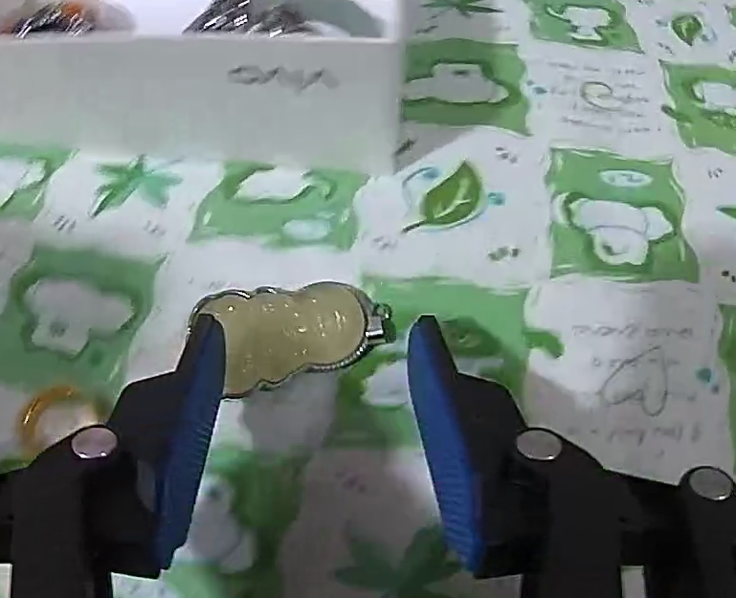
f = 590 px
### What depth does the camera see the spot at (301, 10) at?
Approximately 18.6 cm.

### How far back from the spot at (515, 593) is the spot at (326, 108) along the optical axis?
3.5 cm farther.

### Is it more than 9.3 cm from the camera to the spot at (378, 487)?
Yes

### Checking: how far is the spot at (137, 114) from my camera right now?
Its depth is about 15.0 cm.

